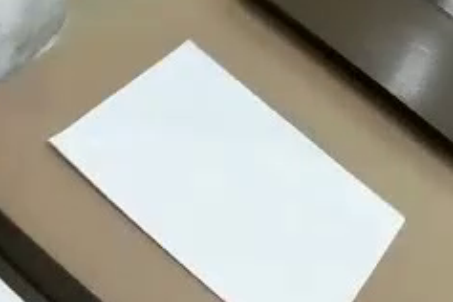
1. Please estimate the real-world length of the paper at (258,215), taking its longest visible dimension. Report lengths in inches. Roughly is fine. Number only.
12
2. What's the straight distance from the tray at (429,54) over to the paper at (258,215), in inches? Roughly is fine. Number only.
15
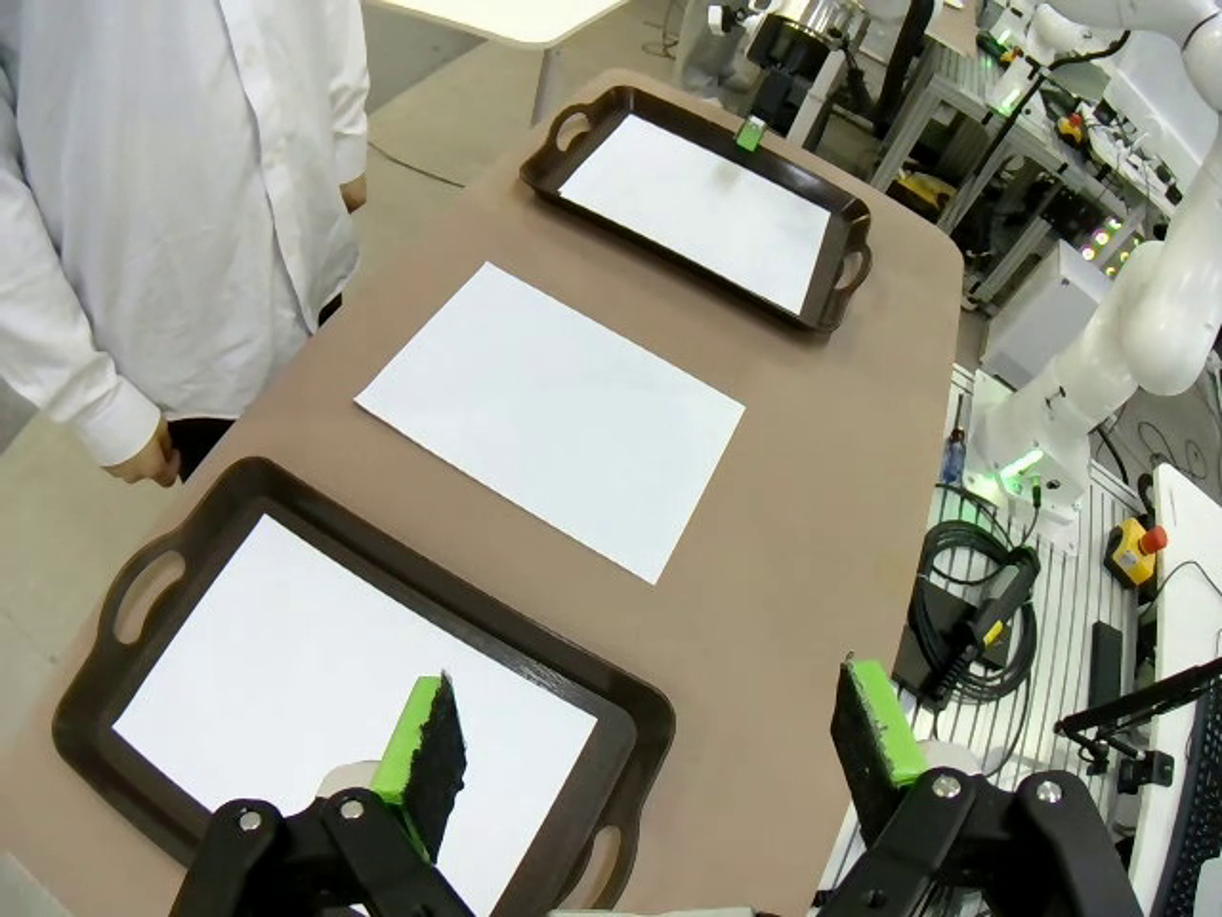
3. What's the straight distance from the paper at (562,415) over to the tray at (613,774), in inches? Roughly is fine. Number only.
12
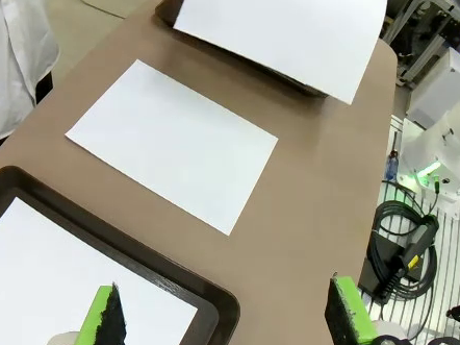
4. What's the straight distance from the tray at (206,339) over to the sheet at (30,281), in inches? Roughly is fine. Number only.
10
